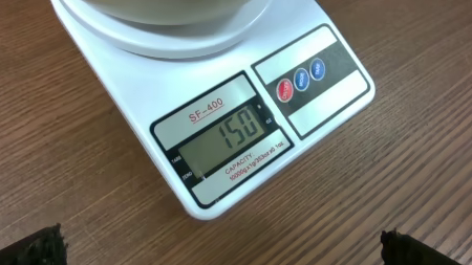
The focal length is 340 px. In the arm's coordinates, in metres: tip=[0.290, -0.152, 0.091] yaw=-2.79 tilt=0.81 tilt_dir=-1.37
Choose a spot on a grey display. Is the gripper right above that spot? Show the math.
Grey display: at (226, 138)
Going straight down, the gripper lands at: (200, 249)
Offset right in the image ≈ 0.010 m
Offset up in the image ≈ 0.060 m
Image right, in the arm's axes = (cos(yaw), sin(yaw)) = (cos(-2.79), sin(-2.79)) = (-0.939, -0.344)
Image up, in the arm's axes = (-sin(yaw), cos(yaw)) = (0.344, -0.939)
Move = offset right · image right + offset up · image up = 0.010 · (-0.939, -0.344) + 0.060 · (0.344, -0.939) = (0.011, -0.060) m
Target = tip + move = (0.290, -0.152) + (0.011, -0.060) = (0.301, -0.212) m
Distance to move = √(0.011² + (-0.060)²) = 0.061 m
Lined up (within 0.02 m)? 0.061 ≥ 0.02, so no
